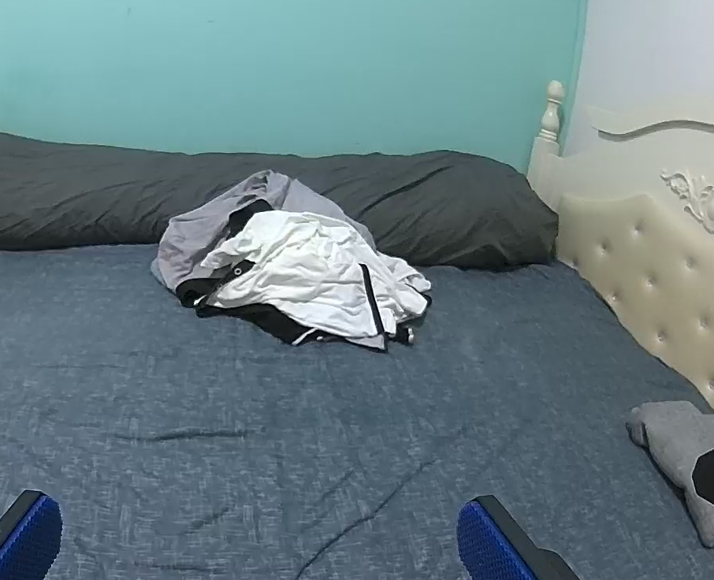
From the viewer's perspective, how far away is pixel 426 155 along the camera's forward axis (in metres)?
1.401

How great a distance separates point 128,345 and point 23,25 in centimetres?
102.2

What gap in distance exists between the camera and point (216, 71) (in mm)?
1207

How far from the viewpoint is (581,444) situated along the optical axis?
2.444ft

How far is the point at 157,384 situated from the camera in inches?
25.87

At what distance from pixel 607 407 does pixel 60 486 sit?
3.074 feet

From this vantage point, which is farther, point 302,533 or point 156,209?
point 156,209

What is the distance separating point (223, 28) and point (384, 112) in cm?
52.0

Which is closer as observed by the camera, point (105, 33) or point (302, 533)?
point (302, 533)

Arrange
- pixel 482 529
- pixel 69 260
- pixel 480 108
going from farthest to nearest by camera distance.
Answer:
pixel 480 108, pixel 69 260, pixel 482 529

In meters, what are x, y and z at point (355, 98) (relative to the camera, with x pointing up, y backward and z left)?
(0.557, -1.351, -0.013)

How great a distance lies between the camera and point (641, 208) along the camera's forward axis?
1.144 m

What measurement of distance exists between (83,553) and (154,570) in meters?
0.077

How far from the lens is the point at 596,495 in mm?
639

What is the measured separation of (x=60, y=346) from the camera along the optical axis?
2.221 feet

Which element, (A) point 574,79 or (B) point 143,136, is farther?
(A) point 574,79

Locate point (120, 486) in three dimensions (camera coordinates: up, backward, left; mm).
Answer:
(-225, -479, 267)

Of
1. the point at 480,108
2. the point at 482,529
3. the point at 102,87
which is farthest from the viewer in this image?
the point at 480,108

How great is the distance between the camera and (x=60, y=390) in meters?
0.587

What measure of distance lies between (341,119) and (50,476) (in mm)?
1201

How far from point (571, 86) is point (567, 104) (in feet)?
0.245

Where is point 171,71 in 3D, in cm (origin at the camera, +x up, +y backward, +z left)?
(61.5, -117.0, 47.2)

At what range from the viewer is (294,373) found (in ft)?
2.518
